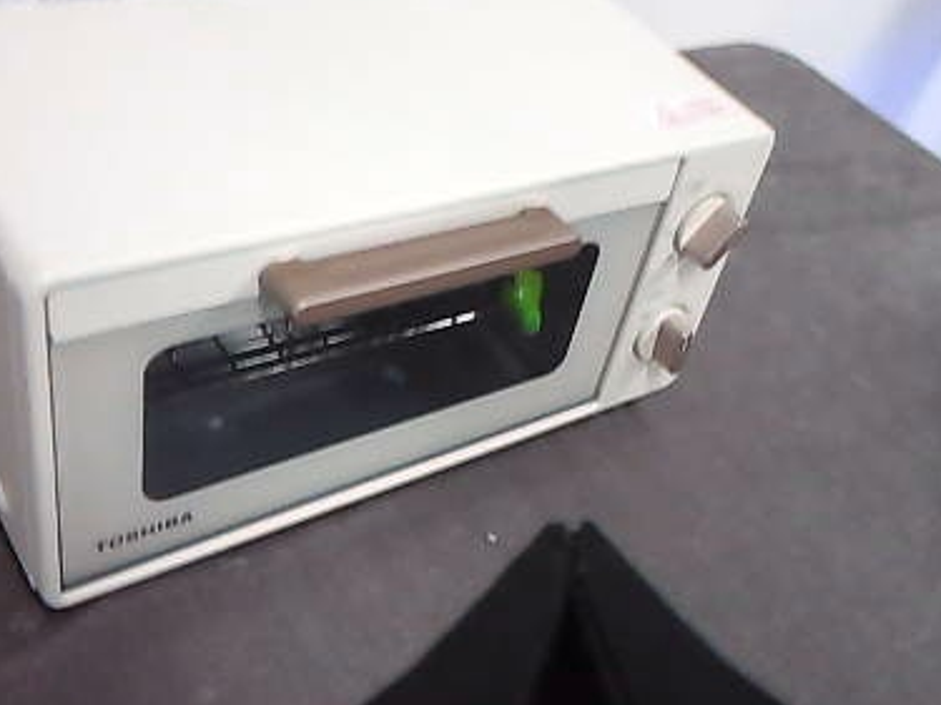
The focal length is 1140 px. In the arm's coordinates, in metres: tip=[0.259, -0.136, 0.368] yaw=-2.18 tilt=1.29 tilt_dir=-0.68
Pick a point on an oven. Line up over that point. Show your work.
Oven: pixel (327, 209)
Spot straight below the gripper: below the image
Offset right in the image ≈ -0.060 m
Offset up in the image ≈ 0.291 m
Image right, in the arm's axes = (cos(yaw), sin(yaw)) = (cos(-2.18), sin(-2.18)) = (-0.572, -0.820)
Image up, in the arm's axes = (-sin(yaw), cos(yaw)) = (0.820, -0.572)
Move = offset right × image right + offset up × image up = -0.060 × (-0.572, -0.820) + 0.291 × (0.820, -0.572) = (0.273, -0.117) m
Goal = tip + move = (0.259, -0.136) + (0.273, -0.117) = (0.532, -0.253) m
Distance to move = √(0.273² + (-0.117)²) = 0.297 m
Lined up before the move (within 0.02 m)? 0.297 ≥ 0.02, so no
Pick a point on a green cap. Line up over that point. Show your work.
Green cap: pixel (533, 299)
Spot straight below the gripper: below the image
Offset right in the image ≈ 0.034 m
Offset up in the image ≈ 0.374 m
Image right, in the arm's axes = (cos(yaw), sin(yaw)) = (cos(-2.18), sin(-2.18)) = (-0.572, -0.820)
Image up, in the arm's axes = (-sin(yaw), cos(yaw)) = (0.820, -0.572)
Move = offset right × image right + offset up × image up = 0.034 × (-0.572, -0.820) + 0.374 × (0.820, -0.572) = (0.287, -0.242) m
Goal = tip + move = (0.259, -0.136) + (0.287, -0.242) = (0.546, -0.378) m
Distance to move = √(0.287² + (-0.242)²) = 0.375 m
Lined up before the move (within 0.02 m)? 0.375 ≥ 0.02, so no
